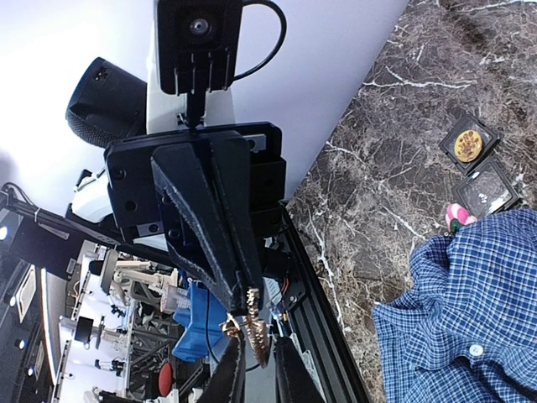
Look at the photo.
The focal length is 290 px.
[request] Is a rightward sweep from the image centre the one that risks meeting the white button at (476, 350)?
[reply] Yes
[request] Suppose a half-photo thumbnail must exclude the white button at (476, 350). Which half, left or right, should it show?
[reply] Left
